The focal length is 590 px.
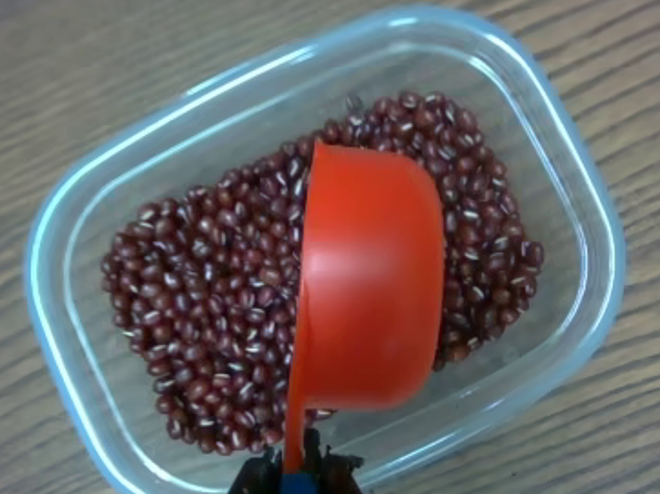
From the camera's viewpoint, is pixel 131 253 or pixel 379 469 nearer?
pixel 379 469

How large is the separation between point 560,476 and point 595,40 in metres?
0.172

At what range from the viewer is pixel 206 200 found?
202 mm

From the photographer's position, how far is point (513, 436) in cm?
22.5

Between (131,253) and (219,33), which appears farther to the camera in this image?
(219,33)

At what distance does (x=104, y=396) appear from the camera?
163mm

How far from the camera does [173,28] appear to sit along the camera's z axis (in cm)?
24.8

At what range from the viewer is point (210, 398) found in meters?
0.192

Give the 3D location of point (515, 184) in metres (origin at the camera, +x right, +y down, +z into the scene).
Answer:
(0.061, -0.020, 0.196)

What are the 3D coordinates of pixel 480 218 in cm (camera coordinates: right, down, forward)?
(5.0, -0.9, 19.7)

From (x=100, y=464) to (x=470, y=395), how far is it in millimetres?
103

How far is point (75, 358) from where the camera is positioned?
162 mm

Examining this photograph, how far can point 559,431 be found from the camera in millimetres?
224

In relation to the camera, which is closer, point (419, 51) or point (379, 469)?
point (379, 469)

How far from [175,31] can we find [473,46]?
13.6 centimetres

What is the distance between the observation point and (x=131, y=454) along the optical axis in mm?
161

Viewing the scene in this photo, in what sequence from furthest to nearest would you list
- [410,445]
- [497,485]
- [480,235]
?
1. [497,485]
2. [480,235]
3. [410,445]

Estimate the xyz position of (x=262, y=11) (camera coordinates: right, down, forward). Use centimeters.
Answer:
(-2.8, -9.7, 24.8)

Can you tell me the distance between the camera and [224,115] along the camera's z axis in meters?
0.172

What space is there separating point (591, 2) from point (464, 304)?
13.9 centimetres

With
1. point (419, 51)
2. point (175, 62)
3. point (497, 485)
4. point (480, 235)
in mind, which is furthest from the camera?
point (175, 62)

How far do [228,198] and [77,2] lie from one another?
4.87 inches

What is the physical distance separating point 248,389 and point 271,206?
6.3 centimetres
